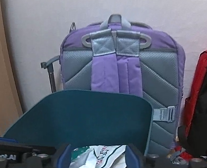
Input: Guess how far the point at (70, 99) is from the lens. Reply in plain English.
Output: Estimated at 16.8 inches.
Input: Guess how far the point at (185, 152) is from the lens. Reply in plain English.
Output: Roughly 21.2 inches.
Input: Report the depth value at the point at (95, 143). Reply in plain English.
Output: 17.9 inches from the camera.
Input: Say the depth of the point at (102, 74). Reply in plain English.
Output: It's 16.9 inches away.
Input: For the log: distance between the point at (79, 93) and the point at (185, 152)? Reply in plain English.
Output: My estimate is 14.8 inches.
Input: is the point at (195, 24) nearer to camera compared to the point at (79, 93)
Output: no
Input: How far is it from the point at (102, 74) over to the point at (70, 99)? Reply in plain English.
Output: Just about 3.6 inches.
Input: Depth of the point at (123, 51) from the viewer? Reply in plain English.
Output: Somewhere near 16.4 inches.
